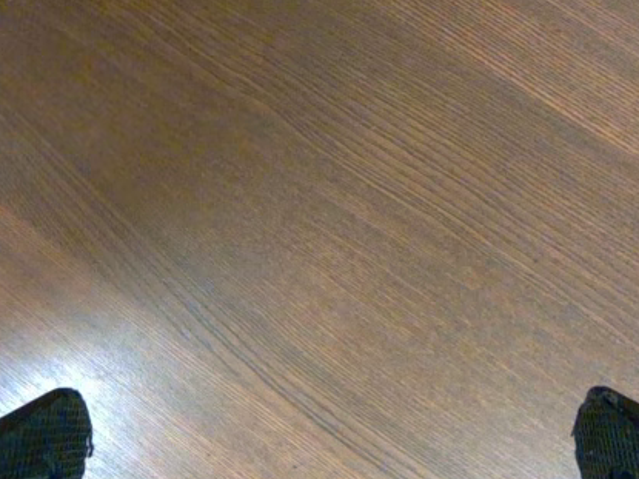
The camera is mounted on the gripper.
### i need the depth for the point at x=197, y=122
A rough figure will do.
38 centimetres from the camera.

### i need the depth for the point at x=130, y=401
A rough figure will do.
39 centimetres from the camera.

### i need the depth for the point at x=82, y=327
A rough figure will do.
40 centimetres from the camera.

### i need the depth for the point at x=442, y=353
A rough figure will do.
34 centimetres from the camera.

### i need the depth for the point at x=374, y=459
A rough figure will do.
35 centimetres from the camera.

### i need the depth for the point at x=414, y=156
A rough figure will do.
34 centimetres from the camera.

